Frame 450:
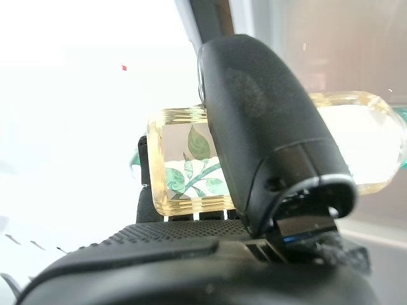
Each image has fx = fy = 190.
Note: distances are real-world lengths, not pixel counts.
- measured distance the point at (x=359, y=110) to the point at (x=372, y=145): 0.02 meters
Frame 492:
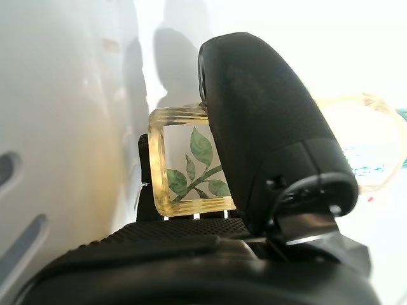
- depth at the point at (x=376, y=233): 0.25 meters
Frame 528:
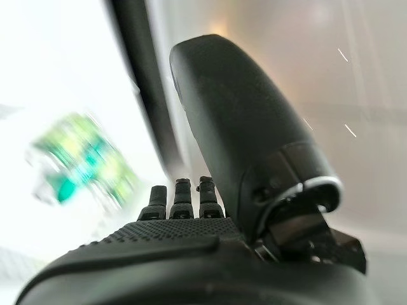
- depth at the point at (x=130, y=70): 0.38 meters
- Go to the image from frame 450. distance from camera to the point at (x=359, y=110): 0.10 meters
